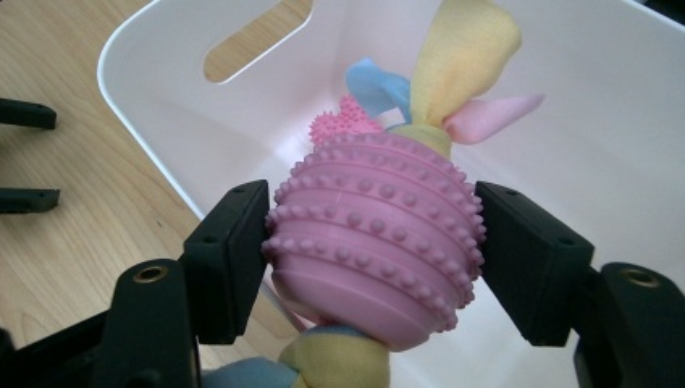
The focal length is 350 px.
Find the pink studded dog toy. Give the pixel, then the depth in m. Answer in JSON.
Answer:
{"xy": [375, 243], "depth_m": 0.073}

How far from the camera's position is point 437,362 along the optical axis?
22.3 cm

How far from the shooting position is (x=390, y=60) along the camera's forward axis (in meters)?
0.27

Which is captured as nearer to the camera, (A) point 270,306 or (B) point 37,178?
(A) point 270,306

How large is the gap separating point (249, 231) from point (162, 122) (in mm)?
133

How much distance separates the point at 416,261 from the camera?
74 mm

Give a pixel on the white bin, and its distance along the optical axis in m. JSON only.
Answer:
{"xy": [154, 104], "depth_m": 0.177}

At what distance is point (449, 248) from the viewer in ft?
0.26

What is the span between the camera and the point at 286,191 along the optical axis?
0.284 feet

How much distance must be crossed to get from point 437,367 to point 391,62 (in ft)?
0.71

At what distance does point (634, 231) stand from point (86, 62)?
45.7cm

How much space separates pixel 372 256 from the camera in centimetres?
7.1

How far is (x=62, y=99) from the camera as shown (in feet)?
1.05

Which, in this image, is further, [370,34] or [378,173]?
[370,34]

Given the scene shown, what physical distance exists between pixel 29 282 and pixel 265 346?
18.4cm

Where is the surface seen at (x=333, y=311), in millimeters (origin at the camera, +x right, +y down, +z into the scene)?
(-2, 25, 73)

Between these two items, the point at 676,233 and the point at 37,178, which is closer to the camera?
the point at 676,233

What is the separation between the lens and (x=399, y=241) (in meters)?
0.07

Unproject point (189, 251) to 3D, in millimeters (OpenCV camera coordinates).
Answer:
(-30, 11, 70)
